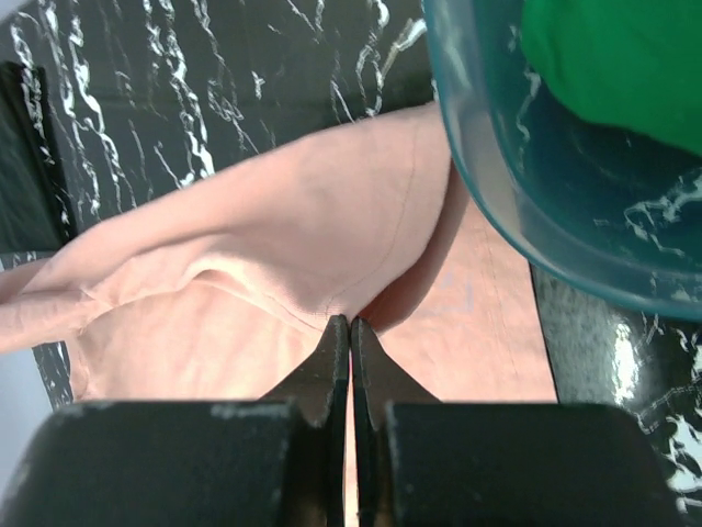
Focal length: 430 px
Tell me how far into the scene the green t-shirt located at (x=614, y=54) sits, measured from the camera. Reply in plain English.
Estimated at 5.6 in.
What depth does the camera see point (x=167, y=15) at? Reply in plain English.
12.5 in from the camera.
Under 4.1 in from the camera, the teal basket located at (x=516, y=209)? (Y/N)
N
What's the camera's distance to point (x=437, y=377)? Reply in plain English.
Maybe 10.9 in.
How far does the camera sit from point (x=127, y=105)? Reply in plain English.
Around 14.7 in.
